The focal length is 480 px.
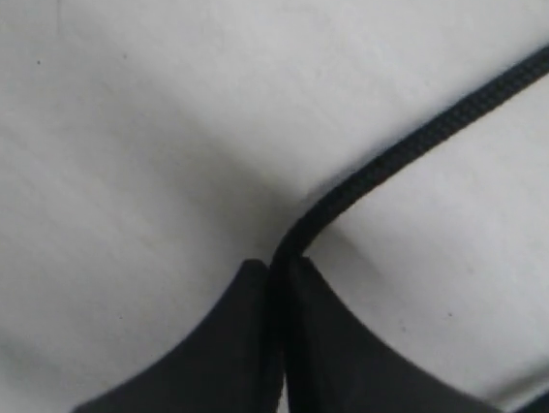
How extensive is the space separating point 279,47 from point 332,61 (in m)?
0.014

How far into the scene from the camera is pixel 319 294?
0.097m

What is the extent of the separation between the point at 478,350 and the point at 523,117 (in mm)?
66

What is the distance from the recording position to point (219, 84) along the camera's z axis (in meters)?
0.125

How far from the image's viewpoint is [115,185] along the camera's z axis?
131mm

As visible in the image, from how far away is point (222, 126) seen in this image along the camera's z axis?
0.127 m

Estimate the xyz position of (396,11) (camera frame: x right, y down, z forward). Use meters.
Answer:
(0.031, -0.050, 0.121)

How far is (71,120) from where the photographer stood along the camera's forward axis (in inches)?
4.98

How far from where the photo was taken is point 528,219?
0.134 metres

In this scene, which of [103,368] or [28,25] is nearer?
[28,25]

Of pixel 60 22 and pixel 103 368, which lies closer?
pixel 60 22

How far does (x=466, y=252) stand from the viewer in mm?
135

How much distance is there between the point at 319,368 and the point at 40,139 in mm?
99

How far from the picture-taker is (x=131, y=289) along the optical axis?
0.450 feet

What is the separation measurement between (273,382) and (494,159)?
0.273 feet

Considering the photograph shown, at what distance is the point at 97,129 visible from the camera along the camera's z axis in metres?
0.127

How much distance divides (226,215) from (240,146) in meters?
0.020

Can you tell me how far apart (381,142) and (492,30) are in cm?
3.9

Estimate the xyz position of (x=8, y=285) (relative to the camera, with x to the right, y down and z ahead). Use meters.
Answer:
(-0.076, 0.022, 0.136)

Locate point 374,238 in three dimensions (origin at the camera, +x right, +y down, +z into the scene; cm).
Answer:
(2.8, 0.9, 13.4)
